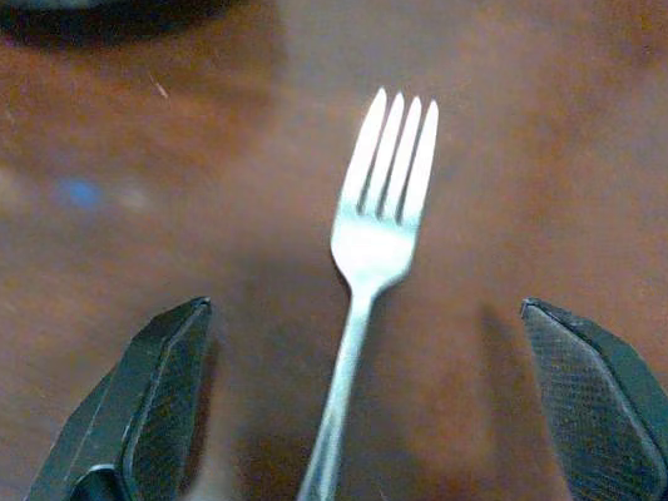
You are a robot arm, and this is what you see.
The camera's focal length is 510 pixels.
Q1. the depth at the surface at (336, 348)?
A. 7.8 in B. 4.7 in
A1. B

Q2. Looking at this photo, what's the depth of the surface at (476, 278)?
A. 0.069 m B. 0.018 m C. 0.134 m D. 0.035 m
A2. C

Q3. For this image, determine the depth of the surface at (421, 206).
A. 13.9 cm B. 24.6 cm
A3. A

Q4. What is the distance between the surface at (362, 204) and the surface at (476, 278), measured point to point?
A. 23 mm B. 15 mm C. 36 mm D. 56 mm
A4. C

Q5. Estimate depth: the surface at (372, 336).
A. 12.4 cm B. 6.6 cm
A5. A

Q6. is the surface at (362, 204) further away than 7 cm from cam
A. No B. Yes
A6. B

